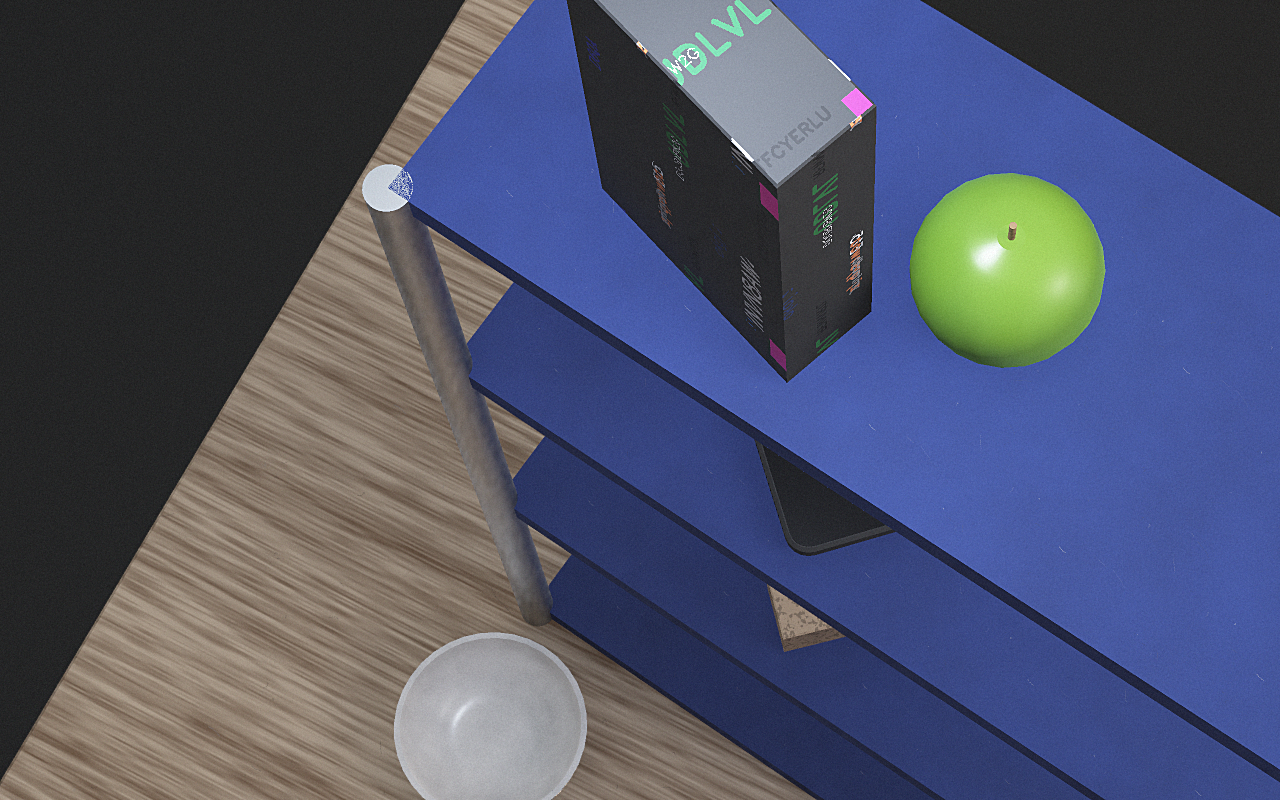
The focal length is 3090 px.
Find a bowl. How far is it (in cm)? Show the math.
Position in the image: (490, 721)
Edge pixels: (395, 716), (586, 716)
Size in the image = 586 - 395 = 191 px
Physical size ≈ 9.8 cm
Depth = focal length × physical size / size in the image = 3090 × 9.8 / 191 = 158.5 cm
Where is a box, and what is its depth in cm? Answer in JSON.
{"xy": [737, 161], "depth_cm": 91.4}
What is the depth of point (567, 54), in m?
1.108
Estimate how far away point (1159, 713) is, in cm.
120.6
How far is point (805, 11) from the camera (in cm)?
110.7
